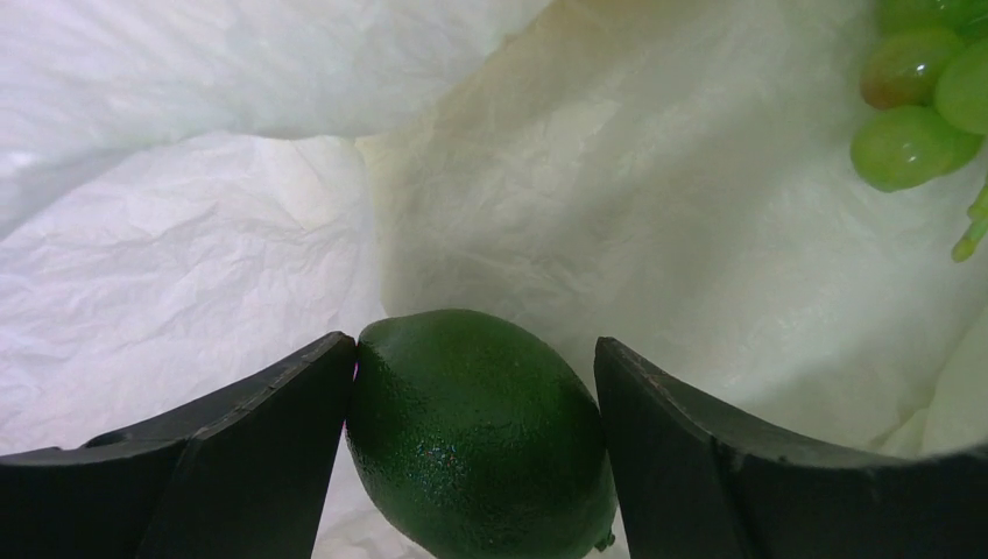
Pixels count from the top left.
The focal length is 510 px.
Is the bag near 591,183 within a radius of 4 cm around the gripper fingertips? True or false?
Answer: False
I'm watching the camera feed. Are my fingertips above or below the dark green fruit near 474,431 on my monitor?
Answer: Above
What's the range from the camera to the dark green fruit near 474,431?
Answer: 11.4 cm
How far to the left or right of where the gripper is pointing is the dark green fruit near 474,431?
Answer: Right: 0.2 cm
